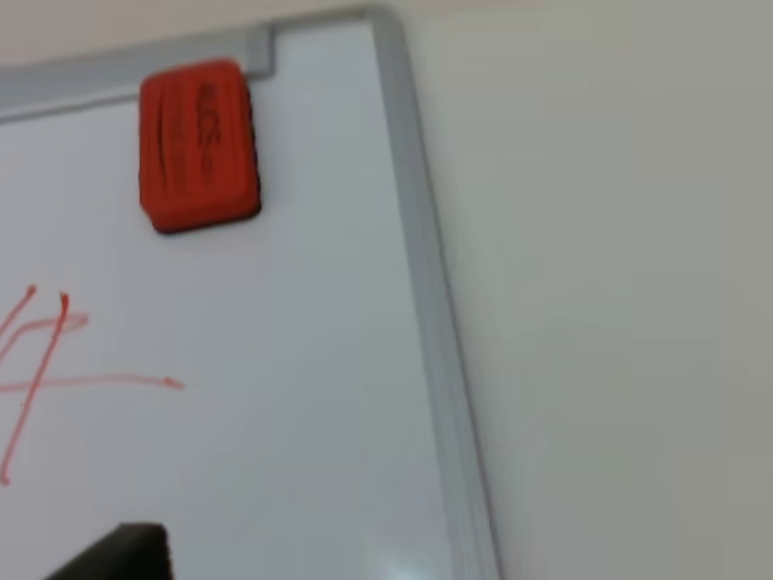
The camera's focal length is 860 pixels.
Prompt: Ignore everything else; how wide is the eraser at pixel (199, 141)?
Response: roughly 5.9cm

